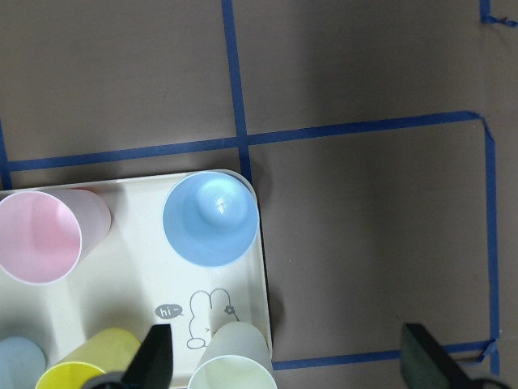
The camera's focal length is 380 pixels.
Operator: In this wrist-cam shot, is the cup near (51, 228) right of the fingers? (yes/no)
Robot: No.
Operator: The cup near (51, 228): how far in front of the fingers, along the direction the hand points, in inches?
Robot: About 7.7 inches.
